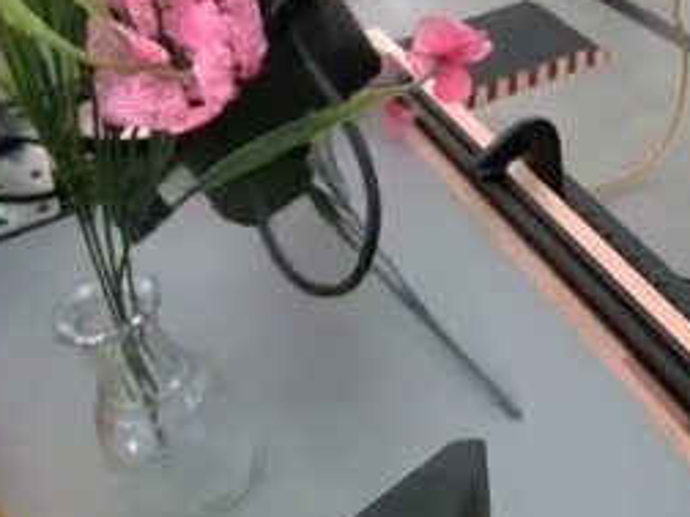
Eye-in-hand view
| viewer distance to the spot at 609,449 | 454 millimeters |
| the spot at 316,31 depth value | 426 millimeters |
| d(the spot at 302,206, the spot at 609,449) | 319 millimeters |
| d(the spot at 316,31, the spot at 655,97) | 2090 millimeters |
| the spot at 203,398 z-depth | 461 millimeters |
